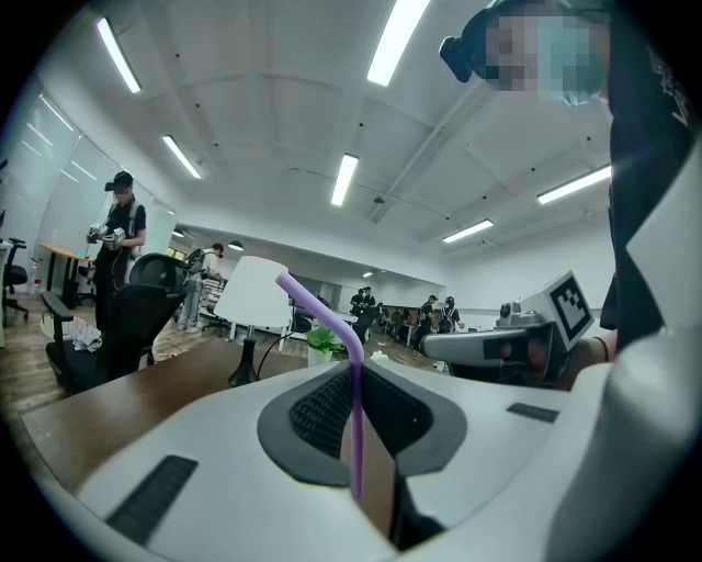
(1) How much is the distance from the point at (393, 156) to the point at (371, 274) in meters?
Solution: Roughly 3.62 metres
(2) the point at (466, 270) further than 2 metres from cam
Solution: Yep
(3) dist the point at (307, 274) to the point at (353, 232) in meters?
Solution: Roughly 2.03 metres
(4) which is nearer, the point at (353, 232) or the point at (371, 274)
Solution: The point at (353, 232)
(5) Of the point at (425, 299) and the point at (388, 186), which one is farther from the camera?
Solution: The point at (425, 299)
